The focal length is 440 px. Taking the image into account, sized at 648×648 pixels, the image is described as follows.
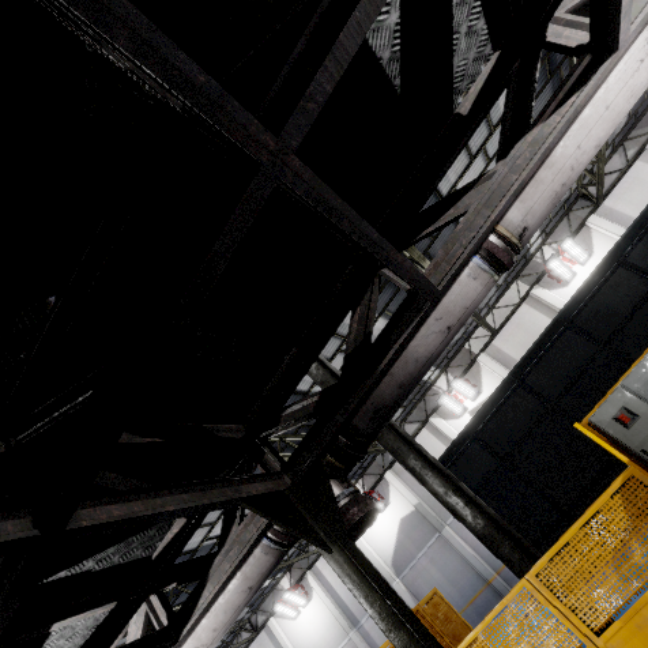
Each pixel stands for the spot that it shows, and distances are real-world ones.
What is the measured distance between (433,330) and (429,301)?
10.6 inches

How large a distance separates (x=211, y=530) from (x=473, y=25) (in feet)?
55.3

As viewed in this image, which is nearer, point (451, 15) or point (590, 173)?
point (451, 15)

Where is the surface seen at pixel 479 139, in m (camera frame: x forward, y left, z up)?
(13.29, -4.59, 5.34)

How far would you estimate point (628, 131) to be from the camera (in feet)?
69.2

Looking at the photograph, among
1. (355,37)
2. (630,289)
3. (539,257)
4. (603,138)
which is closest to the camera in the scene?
(355,37)

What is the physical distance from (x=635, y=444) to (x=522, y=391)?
19.1 feet

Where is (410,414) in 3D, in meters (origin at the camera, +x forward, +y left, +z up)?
(23.48, -4.75, -5.06)

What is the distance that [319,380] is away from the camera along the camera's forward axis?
893 centimetres

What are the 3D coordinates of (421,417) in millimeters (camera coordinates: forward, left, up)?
(23195, -5285, -5144)

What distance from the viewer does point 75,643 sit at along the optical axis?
4.23m

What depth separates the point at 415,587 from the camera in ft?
69.9

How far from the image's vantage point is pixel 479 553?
20168mm

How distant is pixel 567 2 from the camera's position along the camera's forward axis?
10.9 feet

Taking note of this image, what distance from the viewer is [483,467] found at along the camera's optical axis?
39.6ft

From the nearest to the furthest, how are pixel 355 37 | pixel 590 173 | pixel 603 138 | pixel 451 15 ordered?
1. pixel 355 37
2. pixel 451 15
3. pixel 603 138
4. pixel 590 173

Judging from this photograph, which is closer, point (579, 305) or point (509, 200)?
point (509, 200)

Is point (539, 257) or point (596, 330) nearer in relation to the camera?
point (596, 330)

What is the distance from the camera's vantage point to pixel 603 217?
68.3ft

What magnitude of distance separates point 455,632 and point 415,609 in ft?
2.87

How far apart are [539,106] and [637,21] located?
13440 millimetres

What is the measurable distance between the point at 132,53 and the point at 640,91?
3.54 metres

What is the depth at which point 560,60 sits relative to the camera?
1380cm
